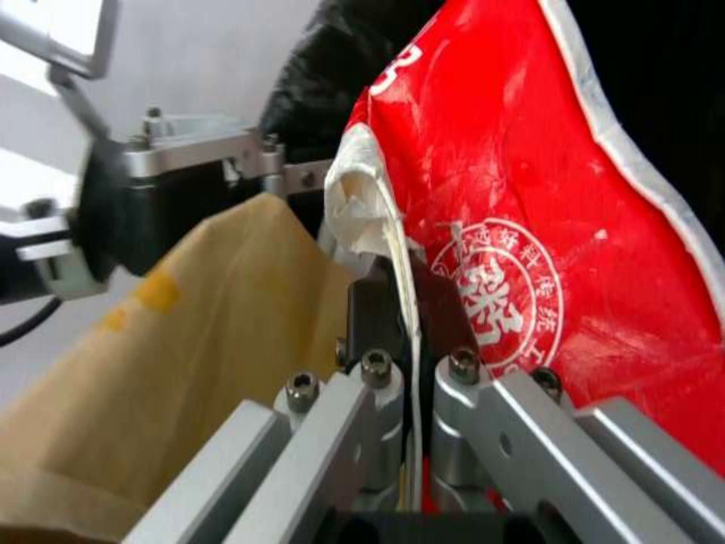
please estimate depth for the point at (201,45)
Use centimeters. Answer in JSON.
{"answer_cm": 56.3}

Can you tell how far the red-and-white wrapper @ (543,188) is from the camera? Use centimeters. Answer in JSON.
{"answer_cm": 12.5}

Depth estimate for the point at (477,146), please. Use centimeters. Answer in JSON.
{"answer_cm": 13.2}

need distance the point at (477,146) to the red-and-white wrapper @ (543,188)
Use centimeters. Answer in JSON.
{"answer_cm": 2.5}

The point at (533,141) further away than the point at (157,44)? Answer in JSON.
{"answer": false}

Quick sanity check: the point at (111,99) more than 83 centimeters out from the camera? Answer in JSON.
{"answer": false}

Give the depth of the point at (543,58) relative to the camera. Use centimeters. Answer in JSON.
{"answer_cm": 12.5}

